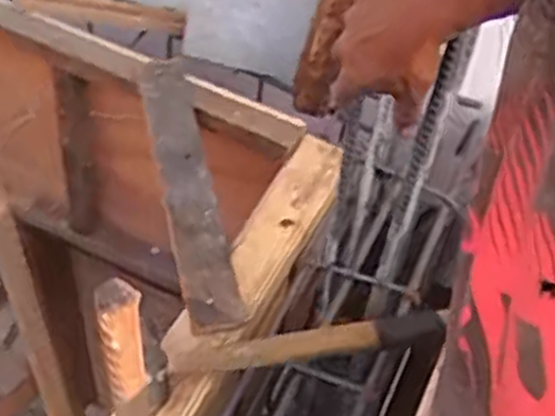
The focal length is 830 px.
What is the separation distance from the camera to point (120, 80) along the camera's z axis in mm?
1136

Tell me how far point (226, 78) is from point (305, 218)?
0.996 feet

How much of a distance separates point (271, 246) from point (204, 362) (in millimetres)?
172

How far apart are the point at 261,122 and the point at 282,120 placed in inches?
1.05

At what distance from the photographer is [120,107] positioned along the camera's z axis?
3.822 feet

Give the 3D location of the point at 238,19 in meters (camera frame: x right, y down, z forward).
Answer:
(-0.052, -0.248, 1.095)

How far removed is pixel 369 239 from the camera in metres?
0.98

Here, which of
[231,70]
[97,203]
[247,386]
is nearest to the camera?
[247,386]

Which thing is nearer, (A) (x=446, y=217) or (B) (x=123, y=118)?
(A) (x=446, y=217)

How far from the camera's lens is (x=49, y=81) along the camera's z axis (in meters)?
1.13

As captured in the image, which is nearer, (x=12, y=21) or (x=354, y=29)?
(x=354, y=29)

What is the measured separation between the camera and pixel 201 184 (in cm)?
95.0

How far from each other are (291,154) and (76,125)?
368 mm

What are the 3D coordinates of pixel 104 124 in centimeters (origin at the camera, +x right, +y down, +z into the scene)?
(-25.2, -12.2, 120.2)

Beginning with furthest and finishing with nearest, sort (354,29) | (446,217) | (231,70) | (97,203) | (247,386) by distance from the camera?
(97,203)
(231,70)
(446,217)
(247,386)
(354,29)

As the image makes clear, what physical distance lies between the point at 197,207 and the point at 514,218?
2.021 ft

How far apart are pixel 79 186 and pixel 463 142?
579mm

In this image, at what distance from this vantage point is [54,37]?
1.08m

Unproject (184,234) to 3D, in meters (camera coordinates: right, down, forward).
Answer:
(-0.103, 0.029, 0.913)

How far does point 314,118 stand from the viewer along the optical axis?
43.55 inches

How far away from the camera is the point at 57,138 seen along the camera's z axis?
1211 millimetres

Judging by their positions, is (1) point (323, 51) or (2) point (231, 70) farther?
(2) point (231, 70)

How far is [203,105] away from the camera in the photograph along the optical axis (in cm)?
106.4
